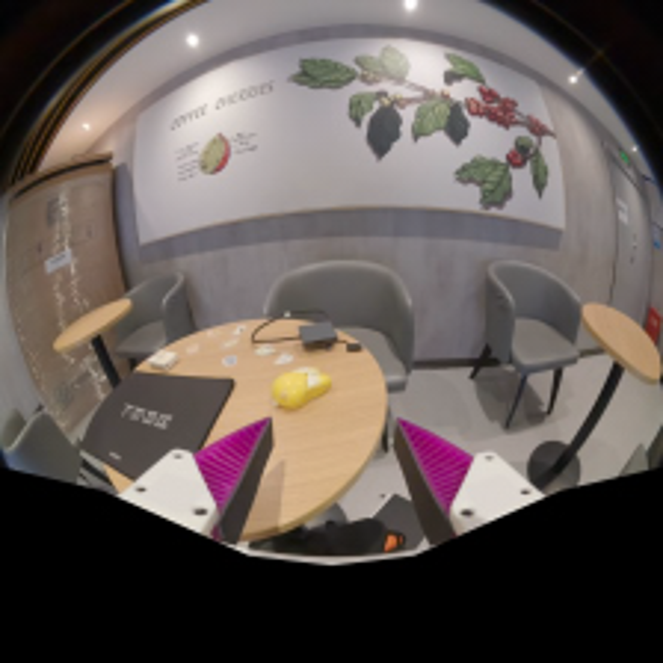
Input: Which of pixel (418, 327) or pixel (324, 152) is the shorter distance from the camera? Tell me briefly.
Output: Pixel (324, 152).
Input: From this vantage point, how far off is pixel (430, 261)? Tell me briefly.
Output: About 138.0 centimeters from the camera.
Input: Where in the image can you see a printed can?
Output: I don't see any printed can in this image.
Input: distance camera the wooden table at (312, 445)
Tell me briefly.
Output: Approximately 31.4 centimeters.
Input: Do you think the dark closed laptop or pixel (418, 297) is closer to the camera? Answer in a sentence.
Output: The dark closed laptop is nearer the lens.
